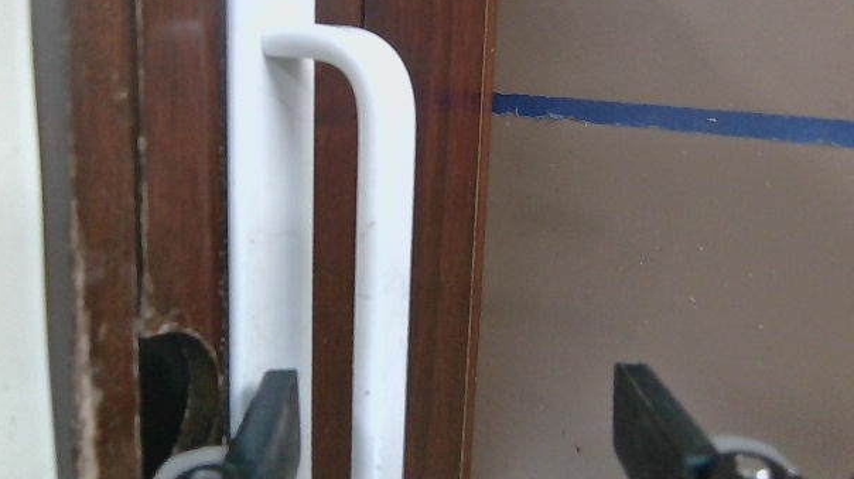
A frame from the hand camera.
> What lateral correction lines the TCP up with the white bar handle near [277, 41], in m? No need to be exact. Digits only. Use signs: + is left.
0.04
